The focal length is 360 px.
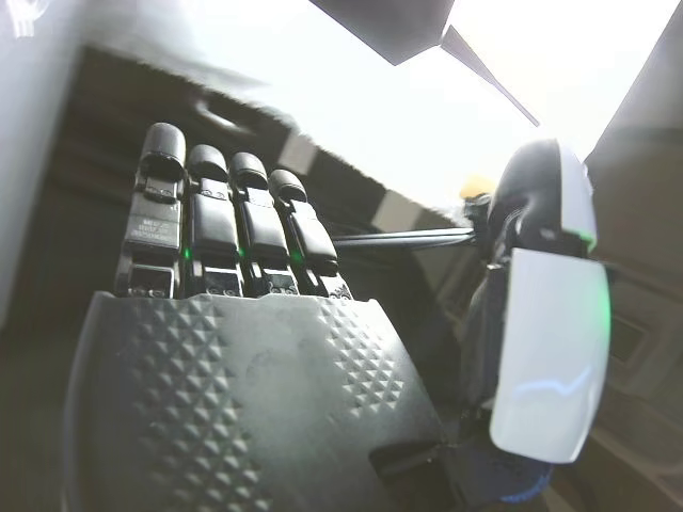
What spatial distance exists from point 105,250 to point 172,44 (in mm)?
284

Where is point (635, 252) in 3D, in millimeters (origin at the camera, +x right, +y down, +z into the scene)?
(1303, -135, 1603)

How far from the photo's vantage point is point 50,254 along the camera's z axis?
436 millimetres

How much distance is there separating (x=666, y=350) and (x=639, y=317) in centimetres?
16.9

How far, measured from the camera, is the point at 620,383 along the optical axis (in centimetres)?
160.4

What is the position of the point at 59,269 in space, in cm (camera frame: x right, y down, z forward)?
(-36.9, -1.5, 43.7)

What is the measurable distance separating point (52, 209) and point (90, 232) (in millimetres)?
50

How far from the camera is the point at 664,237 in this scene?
1539mm

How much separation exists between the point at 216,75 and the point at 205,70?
0.012 meters

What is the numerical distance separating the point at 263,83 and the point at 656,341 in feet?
6.210

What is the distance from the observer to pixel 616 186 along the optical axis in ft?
5.478

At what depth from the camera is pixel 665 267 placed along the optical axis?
5.013 ft

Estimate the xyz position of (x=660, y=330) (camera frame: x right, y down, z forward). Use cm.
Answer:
(135.6, 21.5, 152.5)

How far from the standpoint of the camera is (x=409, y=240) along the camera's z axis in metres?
0.526

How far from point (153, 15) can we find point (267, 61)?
12.1cm

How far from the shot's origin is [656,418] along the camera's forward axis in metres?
1.510

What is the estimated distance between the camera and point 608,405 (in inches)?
63.89

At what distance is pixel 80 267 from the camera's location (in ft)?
1.495
